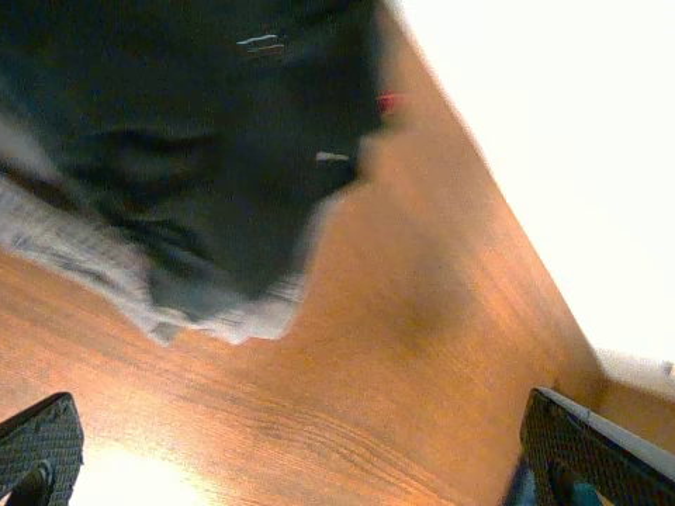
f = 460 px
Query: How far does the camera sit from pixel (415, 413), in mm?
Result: It's 592 millimeters away.
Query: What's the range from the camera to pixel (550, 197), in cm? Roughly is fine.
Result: Somewhere near 63 centimeters.
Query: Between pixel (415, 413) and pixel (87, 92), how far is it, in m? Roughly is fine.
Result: The distance is about 0.53 meters.
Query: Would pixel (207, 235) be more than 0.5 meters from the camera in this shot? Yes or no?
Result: No.
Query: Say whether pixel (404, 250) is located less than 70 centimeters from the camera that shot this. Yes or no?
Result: Yes.
